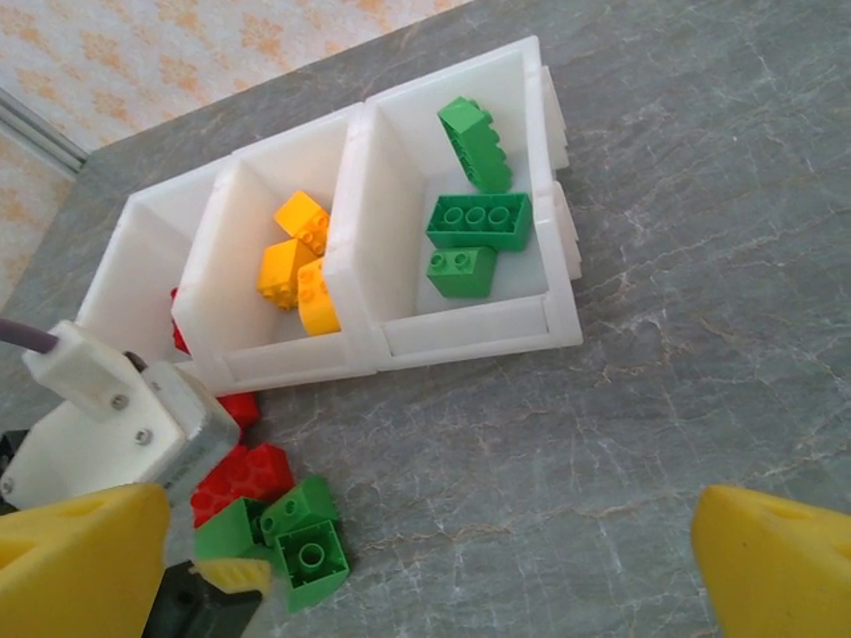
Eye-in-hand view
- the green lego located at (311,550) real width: 3 centimetres
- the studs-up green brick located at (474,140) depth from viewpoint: 32 centimetres
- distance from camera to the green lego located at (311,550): 28 centimetres
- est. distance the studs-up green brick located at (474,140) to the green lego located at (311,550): 26 centimetres
